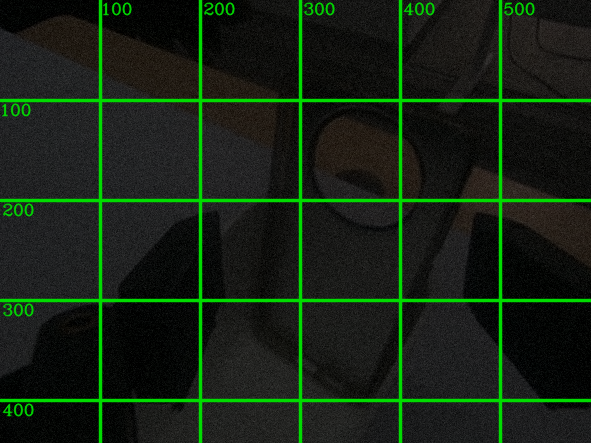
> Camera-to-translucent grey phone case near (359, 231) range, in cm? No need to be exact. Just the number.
18
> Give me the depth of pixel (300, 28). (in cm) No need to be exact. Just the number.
176
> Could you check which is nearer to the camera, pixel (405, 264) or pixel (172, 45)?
pixel (405, 264)
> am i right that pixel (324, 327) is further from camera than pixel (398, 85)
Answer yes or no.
No.
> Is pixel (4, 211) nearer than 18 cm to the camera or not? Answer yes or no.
No.
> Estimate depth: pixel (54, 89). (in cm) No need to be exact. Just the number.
44
